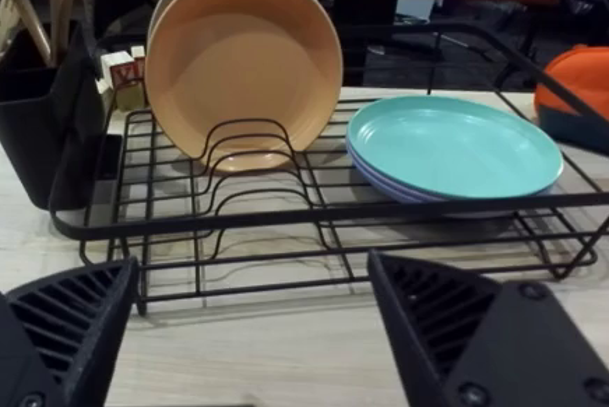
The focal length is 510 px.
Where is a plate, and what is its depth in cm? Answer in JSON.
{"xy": [443, 144], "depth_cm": 47.4}
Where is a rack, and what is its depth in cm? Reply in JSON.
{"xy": [207, 224], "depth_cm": 29.4}
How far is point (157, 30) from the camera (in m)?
0.43
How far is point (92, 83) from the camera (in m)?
0.46
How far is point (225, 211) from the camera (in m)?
0.45
